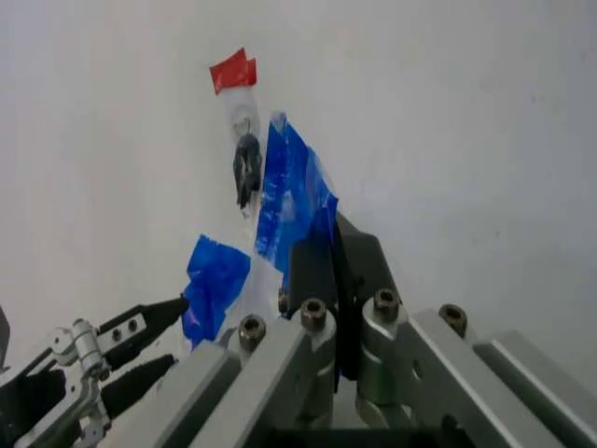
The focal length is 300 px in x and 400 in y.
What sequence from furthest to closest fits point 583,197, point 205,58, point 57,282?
point 57,282
point 205,58
point 583,197

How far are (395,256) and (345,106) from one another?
5.23 inches

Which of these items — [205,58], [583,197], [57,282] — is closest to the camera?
[583,197]

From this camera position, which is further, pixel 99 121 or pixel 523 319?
pixel 99 121

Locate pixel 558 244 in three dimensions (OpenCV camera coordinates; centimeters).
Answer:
(24.4, 1.3, 27.7)

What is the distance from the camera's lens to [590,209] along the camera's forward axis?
265 millimetres

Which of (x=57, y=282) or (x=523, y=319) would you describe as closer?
(x=523, y=319)

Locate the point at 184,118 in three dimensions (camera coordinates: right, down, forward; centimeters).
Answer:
(-14.4, -10.5, 39.3)

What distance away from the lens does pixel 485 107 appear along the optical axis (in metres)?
0.279

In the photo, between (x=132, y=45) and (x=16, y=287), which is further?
(x=16, y=287)

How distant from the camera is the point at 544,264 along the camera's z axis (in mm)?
284

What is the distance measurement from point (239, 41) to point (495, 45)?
26.1 cm

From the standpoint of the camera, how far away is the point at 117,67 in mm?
413

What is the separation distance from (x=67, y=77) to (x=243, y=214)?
1.051ft

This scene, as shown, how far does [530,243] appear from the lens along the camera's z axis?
28.5cm

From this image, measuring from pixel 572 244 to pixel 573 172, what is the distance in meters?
0.049

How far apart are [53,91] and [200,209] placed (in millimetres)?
281

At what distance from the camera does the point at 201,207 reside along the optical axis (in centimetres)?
40.8

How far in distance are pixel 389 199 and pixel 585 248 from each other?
0.174 metres

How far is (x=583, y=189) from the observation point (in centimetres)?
26.4

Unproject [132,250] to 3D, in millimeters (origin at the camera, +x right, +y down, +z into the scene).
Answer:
(-249, 28, 463)

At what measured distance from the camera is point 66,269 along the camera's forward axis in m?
0.522

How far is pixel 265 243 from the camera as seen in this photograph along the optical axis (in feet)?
0.502
